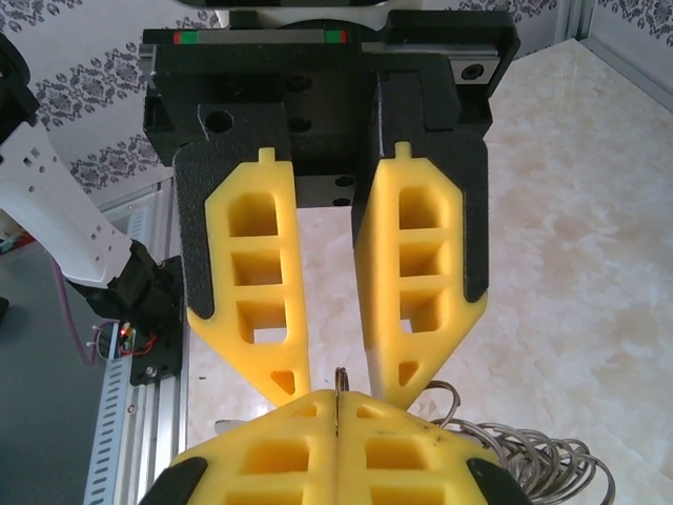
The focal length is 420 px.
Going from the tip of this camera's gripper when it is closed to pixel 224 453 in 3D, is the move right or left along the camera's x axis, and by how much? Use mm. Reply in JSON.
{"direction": "left", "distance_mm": 18}

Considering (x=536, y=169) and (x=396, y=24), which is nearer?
(x=396, y=24)

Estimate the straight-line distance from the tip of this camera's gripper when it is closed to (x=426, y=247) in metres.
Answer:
0.04

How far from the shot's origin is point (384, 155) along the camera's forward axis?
9.7cm

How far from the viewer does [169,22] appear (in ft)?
1.95

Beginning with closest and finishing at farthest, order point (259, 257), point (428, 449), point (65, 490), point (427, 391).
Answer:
1. point (428, 449)
2. point (259, 257)
3. point (427, 391)
4. point (65, 490)

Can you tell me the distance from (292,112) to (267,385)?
0.07 metres

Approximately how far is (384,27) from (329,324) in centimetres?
42.1

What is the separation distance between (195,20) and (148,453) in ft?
1.93

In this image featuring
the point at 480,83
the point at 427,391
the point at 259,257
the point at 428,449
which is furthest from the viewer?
the point at 427,391

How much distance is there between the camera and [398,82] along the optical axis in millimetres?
99

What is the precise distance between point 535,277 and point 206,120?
0.45 metres

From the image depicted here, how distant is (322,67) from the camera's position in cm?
9.8

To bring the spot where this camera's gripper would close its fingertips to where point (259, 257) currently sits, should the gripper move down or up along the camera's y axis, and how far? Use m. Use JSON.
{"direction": "up", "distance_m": 0.035}

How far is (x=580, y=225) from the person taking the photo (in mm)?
485

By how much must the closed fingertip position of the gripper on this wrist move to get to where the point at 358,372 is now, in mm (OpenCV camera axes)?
(23, 94, 368)

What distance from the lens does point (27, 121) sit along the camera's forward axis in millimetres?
327

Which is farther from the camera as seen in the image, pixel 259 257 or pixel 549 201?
pixel 549 201

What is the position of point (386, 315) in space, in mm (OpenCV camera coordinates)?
(12, 14, 97)

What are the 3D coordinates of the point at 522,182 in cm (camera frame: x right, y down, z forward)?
(24.6, -9.9, 54.7)

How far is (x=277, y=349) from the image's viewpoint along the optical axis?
0.310 ft

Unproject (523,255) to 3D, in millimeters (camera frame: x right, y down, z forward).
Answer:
(220, -2, 486)

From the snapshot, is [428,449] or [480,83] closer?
[428,449]

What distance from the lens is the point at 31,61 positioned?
598mm

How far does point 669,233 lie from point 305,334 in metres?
0.51

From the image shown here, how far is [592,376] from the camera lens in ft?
1.28

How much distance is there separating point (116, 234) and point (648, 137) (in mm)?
669
